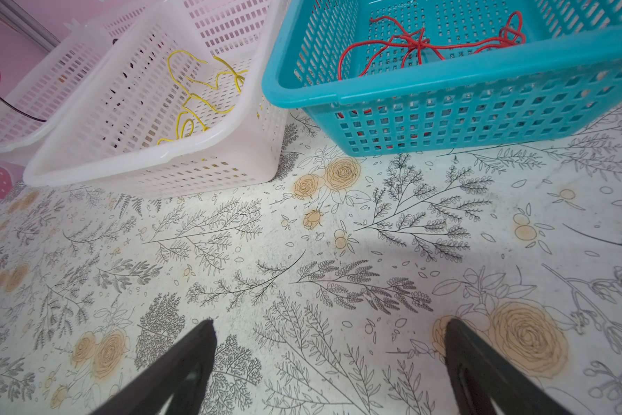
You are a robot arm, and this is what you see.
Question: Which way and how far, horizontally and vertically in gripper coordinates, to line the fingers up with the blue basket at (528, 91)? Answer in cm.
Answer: right by 12 centimetres, up by 8 centimetres

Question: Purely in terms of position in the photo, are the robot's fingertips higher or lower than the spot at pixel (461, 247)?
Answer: lower

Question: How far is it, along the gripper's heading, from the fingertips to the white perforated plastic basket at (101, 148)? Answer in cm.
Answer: 22 centimetres

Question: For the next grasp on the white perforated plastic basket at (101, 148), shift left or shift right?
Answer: left

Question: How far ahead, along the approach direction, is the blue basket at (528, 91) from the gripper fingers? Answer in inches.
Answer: 3 inches

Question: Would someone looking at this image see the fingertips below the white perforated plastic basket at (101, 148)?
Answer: yes

